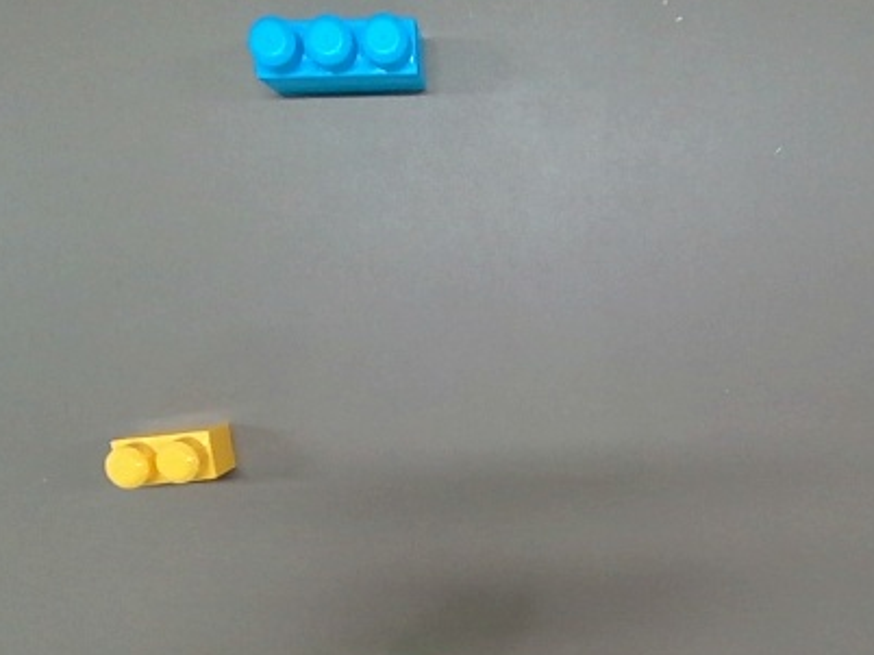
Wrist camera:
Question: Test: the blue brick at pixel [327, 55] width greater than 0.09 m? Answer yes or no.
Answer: no

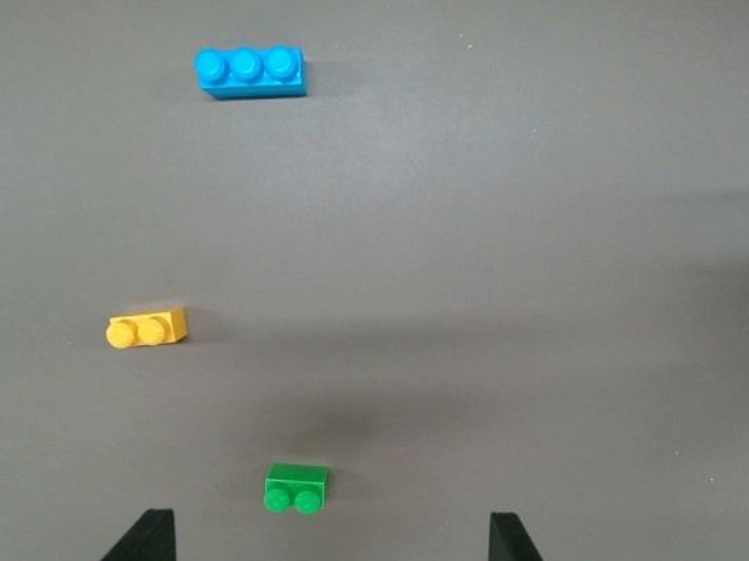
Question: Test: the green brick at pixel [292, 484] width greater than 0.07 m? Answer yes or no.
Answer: no

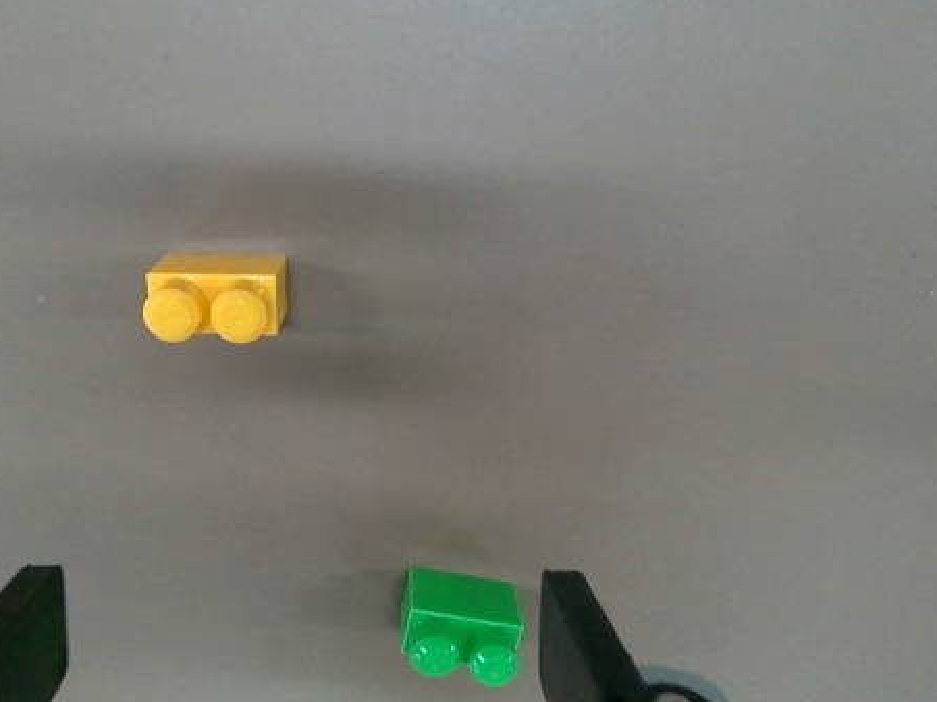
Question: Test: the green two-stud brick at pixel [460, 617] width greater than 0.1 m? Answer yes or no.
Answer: no

